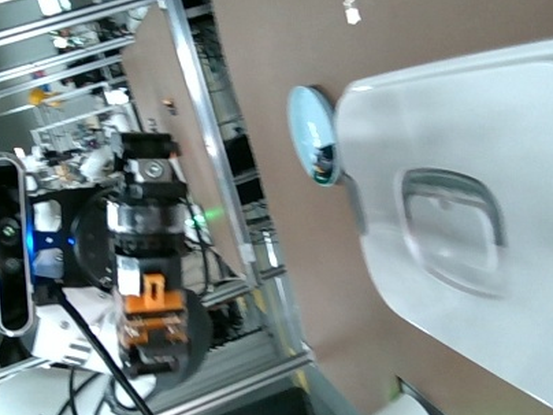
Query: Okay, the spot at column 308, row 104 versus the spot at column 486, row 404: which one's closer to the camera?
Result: the spot at column 486, row 404
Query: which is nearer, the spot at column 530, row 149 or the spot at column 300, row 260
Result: the spot at column 530, row 149
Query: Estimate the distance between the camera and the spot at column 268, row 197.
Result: 1442 millimeters
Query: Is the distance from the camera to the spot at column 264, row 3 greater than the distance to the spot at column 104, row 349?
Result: yes
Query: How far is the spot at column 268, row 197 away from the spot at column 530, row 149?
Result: 1149 millimeters
